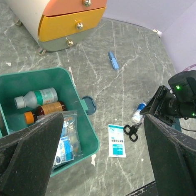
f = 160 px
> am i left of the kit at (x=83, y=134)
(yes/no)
No
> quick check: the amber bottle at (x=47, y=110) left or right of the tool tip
Left
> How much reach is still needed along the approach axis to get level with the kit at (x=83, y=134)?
10.7 centimeters
